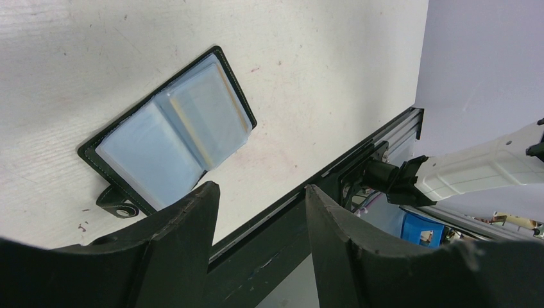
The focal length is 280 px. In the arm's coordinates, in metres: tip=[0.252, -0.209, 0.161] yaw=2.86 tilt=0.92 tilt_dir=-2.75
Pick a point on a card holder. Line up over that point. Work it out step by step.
Card holder: pixel (187, 125)
Spot straight below the gripper: (148, 134)
Gap right in the picture ≈ 0.037 m
Gap up in the picture ≈ 0.003 m
Picture right, in the arm's axes = (cos(yaw), sin(yaw)) = (cos(2.86), sin(2.86)) = (-0.961, 0.278)
Picture up, in the arm's axes = (-sin(yaw), cos(yaw)) = (-0.278, -0.961)
Move = gap right × picture right + gap up × picture up = 0.037 × (-0.961, 0.278) + 0.003 × (-0.278, -0.961) = (-0.036, 0.007) m
Target = tip + move = (0.252, -0.209) + (-0.036, 0.007) = (0.216, -0.202) m
Length of the move = √((-0.036)² + 0.007²) = 0.037 m
Lined up before moving (within 0.02 m)? 0.037 ≥ 0.02, so no
